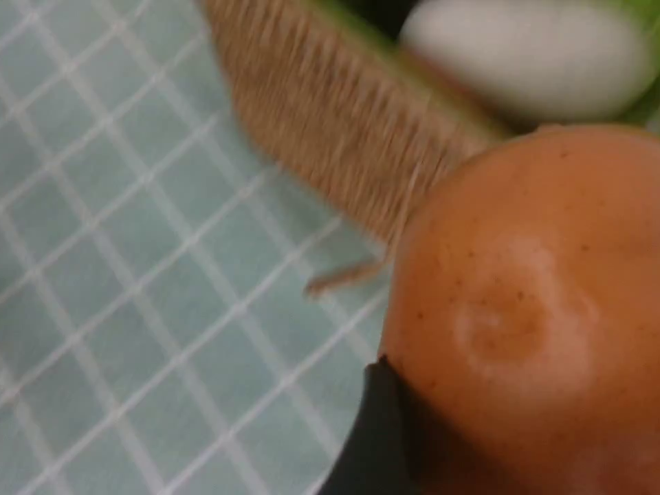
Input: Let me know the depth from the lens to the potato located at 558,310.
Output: The potato located at 558,310 sits 3.5 inches from the camera.
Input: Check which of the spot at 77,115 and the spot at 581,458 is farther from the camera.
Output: Of the spot at 77,115 and the spot at 581,458, the one with the larger depth is the spot at 77,115.
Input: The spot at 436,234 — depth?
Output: Measured from the camera, the spot at 436,234 is 4.1 inches away.
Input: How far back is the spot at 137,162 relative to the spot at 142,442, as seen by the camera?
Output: Seen from the camera, the spot at 137,162 lies further off than the spot at 142,442 by about 2.2 inches.
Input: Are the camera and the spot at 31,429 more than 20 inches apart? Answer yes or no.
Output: No.
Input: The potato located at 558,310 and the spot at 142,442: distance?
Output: distance from the potato located at 558,310 to the spot at 142,442 is roughly 11.8 inches
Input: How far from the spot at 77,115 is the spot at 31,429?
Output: The actual distance between the spot at 31,429 and the spot at 77,115 is close to 7.8 inches.
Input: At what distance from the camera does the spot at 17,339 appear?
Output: Relative to the camera, the spot at 17,339 sits at a depth of 14.4 inches.
